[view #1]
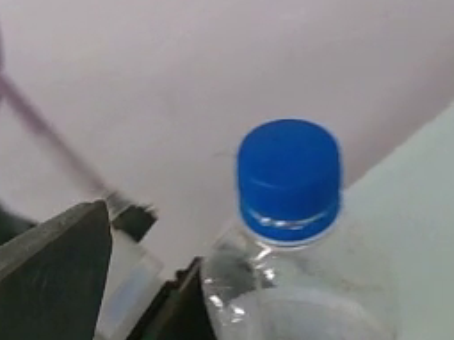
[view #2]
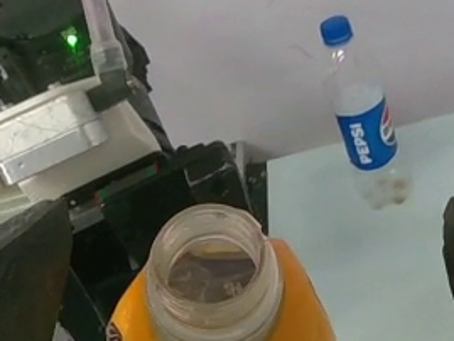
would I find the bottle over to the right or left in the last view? right
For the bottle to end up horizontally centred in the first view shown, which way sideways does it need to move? left
